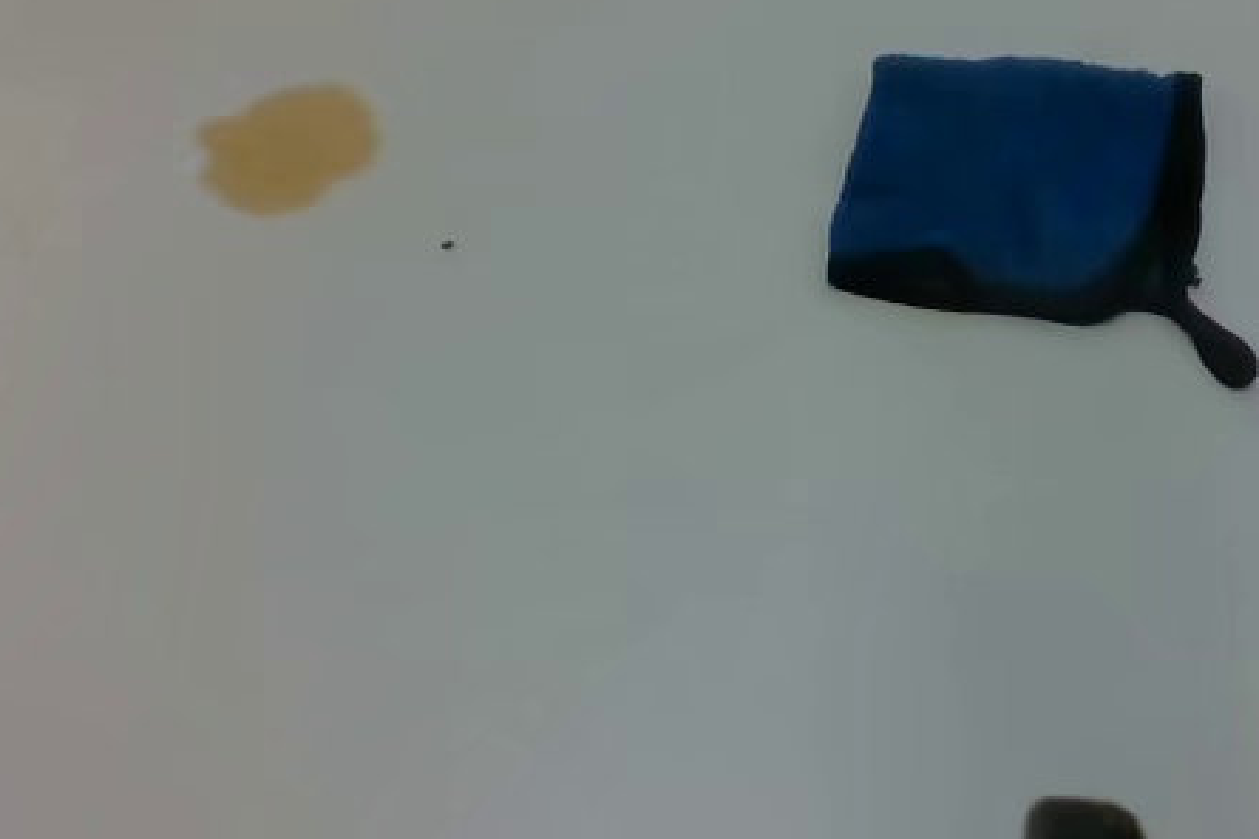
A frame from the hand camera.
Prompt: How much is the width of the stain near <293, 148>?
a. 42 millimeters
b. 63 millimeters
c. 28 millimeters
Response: b

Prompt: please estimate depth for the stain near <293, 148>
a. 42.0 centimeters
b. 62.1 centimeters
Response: b

